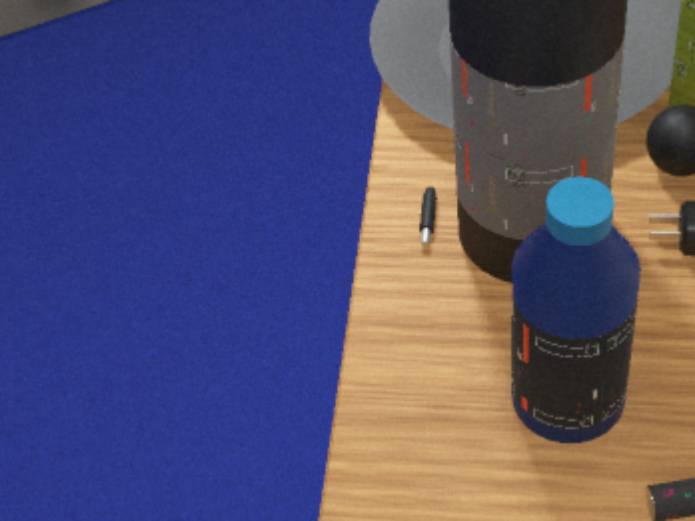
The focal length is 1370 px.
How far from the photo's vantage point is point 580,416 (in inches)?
27.13

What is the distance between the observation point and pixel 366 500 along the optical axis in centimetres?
70.0

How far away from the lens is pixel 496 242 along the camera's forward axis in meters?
0.759

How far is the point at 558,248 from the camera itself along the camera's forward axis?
2.027 ft

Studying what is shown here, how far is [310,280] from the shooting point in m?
2.015

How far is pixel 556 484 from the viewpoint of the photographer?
0.695 meters

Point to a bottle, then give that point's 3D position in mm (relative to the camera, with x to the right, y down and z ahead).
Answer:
(574, 316), at (104, 26, 626)
